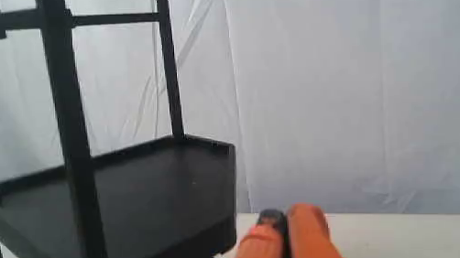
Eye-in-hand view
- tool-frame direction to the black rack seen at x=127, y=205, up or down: down
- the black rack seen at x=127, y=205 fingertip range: 0.274 metres
